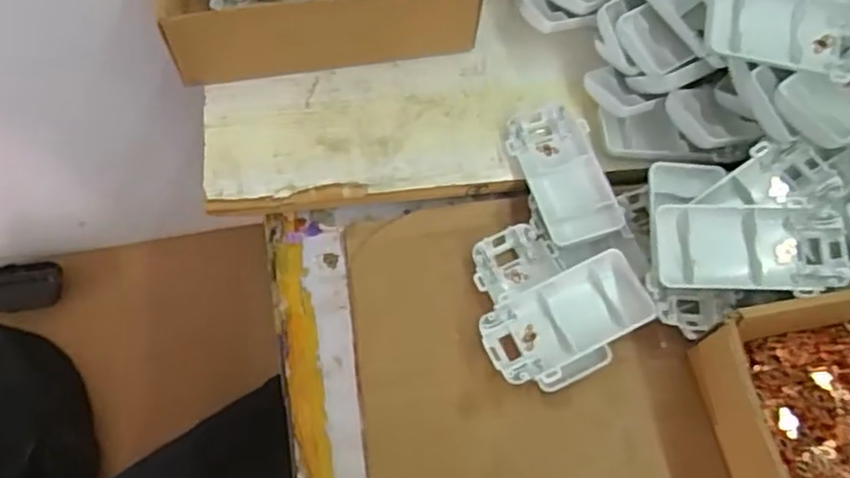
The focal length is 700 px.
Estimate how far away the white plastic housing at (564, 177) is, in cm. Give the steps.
Endpoints: (535, 112), (591, 242)
Actual size ≈ 9.0 cm
Apparent size = √((591 - 535)² + (242 - 112)²) = 142 px
Depth = focal length · actual size / apparent size = 700 · 9.0 / 142 = 44.4 cm
